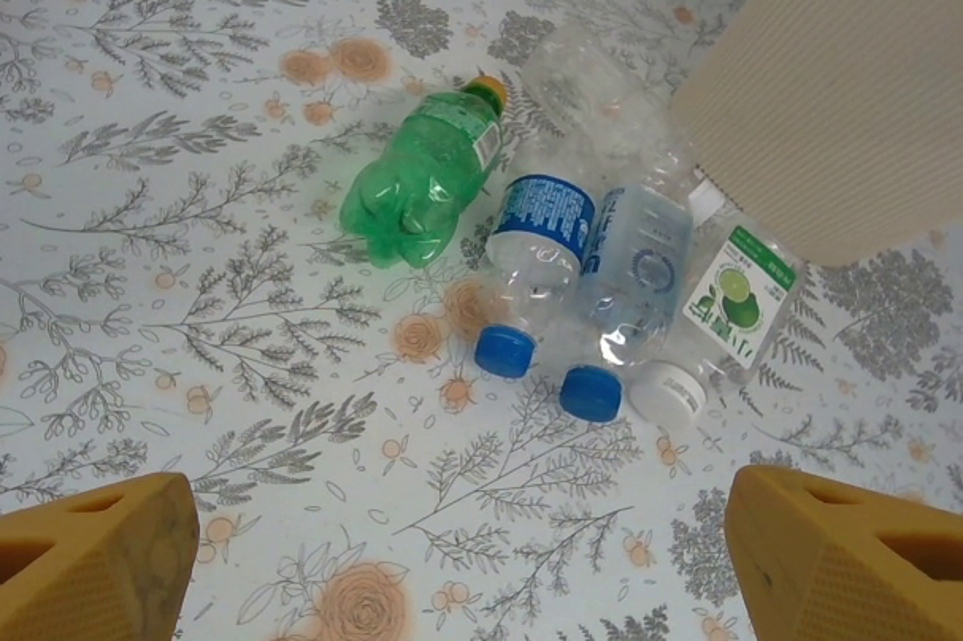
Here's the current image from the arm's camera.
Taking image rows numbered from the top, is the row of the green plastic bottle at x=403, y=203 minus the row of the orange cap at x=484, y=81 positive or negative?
positive
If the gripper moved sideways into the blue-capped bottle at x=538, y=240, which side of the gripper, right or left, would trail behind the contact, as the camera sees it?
left
